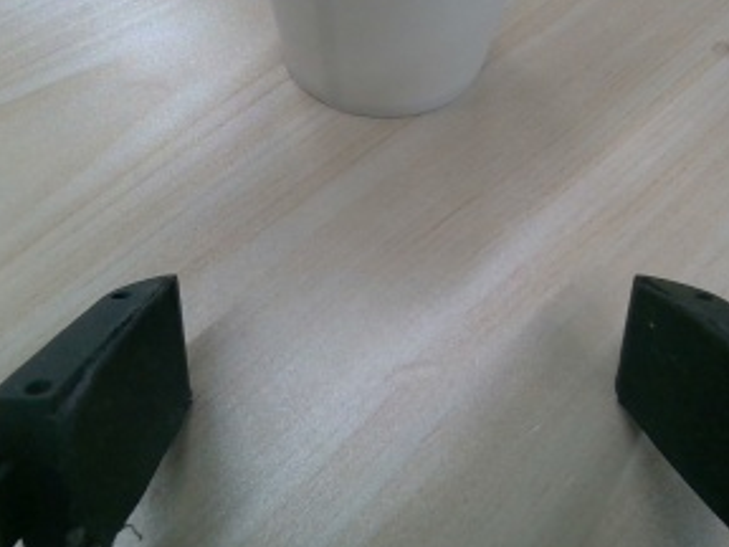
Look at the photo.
what is distance of the spot at pixel <289, 302> to the camera
1. 117 mm
2. 76 mm
1. 117 mm

Please estimate how far the spot at pixel <626, 386> lies from the spot at pixel <67, 236>.
1. 16 mm
2. 32 mm
3. 125 mm
4. 63 mm
3. 125 mm

the spot at pixel <378, 143> or the spot at pixel <487, 490> nearer to camera
1. the spot at pixel <378, 143>
2. the spot at pixel <487, 490>
2. the spot at pixel <487, 490>

depth of the spot at pixel <494, 330>
1. 327 mm
2. 113 mm
3. 192 mm
4. 67 mm
2. 113 mm

I need the actual distance from the spot at pixel <494, 330> to the spot at pixel <459, 219>, not the on-screen one.
1. 29 mm
2. 137 mm
3. 63 mm
1. 29 mm

What's the depth to the spot at pixel <459, 219>?
1. 1008 mm
2. 506 mm
3. 128 mm
4. 254 mm
3. 128 mm

The spot at pixel <67, 236> is less than 95 mm from camera, true?
1. No
2. Yes
1. No

What's the straight distance from the spot at pixel <378, 143> over to the spot at pixel <487, 490>?
1. 86 mm
2. 572 mm
3. 162 mm
4. 304 mm
1. 86 mm

